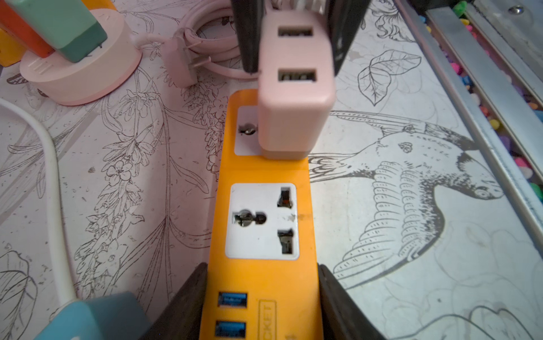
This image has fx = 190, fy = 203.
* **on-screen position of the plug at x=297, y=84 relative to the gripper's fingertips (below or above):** Above
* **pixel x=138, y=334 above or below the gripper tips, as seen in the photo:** Below
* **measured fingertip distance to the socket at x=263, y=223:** 2.7 centimeters
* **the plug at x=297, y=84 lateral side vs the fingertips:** Right
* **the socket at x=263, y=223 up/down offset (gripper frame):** 2.6 centimeters up
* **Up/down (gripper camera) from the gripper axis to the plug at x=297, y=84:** Up
